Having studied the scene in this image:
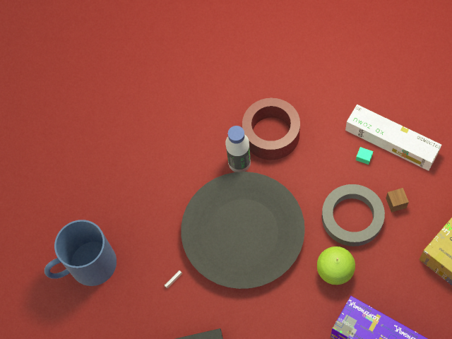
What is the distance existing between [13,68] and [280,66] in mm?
563

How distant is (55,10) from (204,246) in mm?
641

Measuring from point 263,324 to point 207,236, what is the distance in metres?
0.196

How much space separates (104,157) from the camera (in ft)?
5.254

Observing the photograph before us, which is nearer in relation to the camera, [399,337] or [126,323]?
[399,337]

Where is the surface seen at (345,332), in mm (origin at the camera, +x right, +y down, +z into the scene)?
(201, 276, 1362)

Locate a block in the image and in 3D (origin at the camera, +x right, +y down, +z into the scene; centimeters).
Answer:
(364, 155), at (26.6, -2.6, 154.7)

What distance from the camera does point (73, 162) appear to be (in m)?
1.602

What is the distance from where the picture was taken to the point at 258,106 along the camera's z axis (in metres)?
1.571

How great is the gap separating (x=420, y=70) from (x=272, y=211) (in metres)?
0.430

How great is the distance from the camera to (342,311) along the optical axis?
4.519 feet

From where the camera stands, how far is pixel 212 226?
1523mm

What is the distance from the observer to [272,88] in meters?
1.640

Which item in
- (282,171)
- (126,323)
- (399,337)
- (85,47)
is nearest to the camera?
(399,337)

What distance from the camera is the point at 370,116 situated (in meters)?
1.556

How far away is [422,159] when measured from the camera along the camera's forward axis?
1.520m

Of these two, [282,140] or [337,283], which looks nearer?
[337,283]

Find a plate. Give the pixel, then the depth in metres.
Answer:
[242, 229], 1.516 metres

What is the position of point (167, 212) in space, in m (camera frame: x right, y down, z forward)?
(-0.112, 0.083, 1.544)
